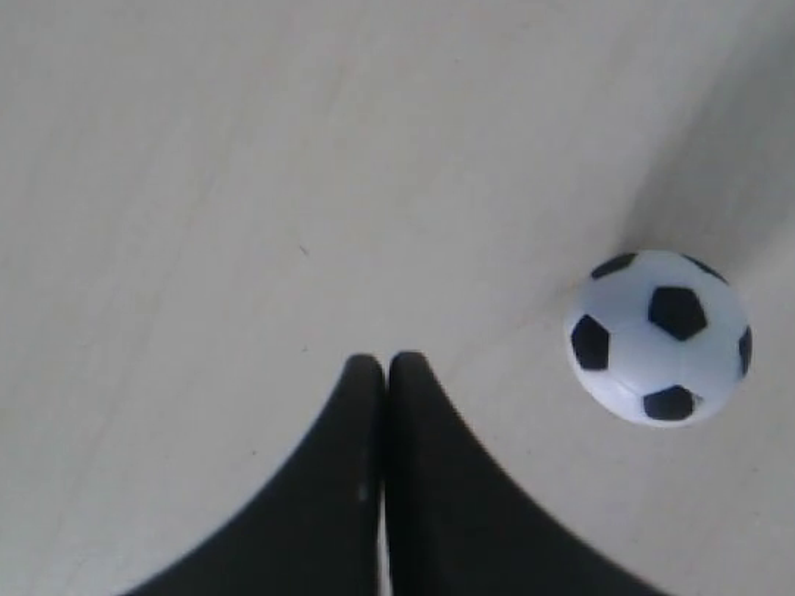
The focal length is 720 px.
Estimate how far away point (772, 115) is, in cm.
15.5
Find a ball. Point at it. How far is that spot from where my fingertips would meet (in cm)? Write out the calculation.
Where the fingertips would meet: at (388, 407), depth ≈ 12.0 cm
Ball: at (659, 336), depth ≈ 13.4 cm
Ahead = object depth − fingertip depth = 13.4 − 12.0 = 1.4 cm
Right of the fingertips ≈ 5.0 cm
Down from the fingertips ≈ -1.0 cm
Total distance = √(ahead² + right² + down²) = √(1.4² + 5.0² + (-1.0)²) = 5.3 cm
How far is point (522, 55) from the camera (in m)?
0.158
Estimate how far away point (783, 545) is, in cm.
17.3
